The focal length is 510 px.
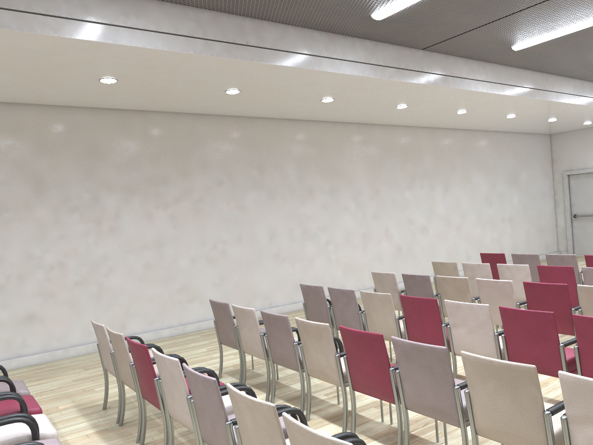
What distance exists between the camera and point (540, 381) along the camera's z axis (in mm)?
4836

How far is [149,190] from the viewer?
25.9ft

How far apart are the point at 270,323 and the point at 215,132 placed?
4.80 m

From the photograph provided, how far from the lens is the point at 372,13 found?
5947mm

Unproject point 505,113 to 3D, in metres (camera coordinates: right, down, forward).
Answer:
(4.29, -2.25, 10.53)

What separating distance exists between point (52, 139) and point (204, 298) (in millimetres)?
3278

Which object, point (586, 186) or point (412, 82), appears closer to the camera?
point (412, 82)

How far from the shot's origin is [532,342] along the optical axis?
12.8 feet

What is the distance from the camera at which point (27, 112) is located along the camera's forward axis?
6.95m

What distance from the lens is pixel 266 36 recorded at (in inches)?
233

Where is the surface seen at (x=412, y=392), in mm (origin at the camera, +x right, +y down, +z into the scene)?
(754, 1101, 3335)

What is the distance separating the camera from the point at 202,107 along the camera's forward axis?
7.92m

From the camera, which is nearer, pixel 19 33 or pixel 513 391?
pixel 513 391

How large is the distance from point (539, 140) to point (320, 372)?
12.7 meters

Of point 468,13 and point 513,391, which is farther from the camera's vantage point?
point 468,13

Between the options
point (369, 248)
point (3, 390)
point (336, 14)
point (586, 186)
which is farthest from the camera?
point (586, 186)

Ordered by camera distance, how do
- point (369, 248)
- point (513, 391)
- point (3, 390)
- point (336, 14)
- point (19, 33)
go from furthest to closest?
point (369, 248), point (336, 14), point (19, 33), point (3, 390), point (513, 391)

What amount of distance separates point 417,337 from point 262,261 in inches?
177

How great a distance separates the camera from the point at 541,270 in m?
6.37

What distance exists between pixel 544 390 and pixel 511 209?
971 centimetres

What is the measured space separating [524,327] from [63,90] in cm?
582

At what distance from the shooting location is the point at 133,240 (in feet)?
25.3

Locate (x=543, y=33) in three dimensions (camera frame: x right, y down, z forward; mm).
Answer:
(3449, -2639, 7171)
